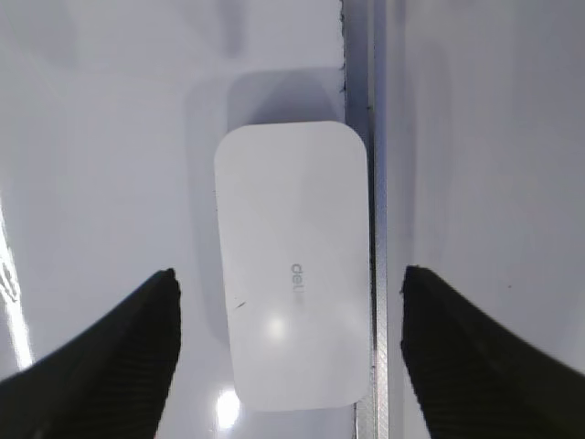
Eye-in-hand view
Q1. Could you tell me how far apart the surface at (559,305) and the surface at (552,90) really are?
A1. 4 inches

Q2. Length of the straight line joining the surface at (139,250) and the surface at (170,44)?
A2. 4 inches

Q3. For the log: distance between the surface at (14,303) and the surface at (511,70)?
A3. 10 inches

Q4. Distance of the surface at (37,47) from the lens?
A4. 7 inches

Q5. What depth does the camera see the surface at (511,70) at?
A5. 8 inches

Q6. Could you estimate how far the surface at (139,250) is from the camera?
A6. 8 inches

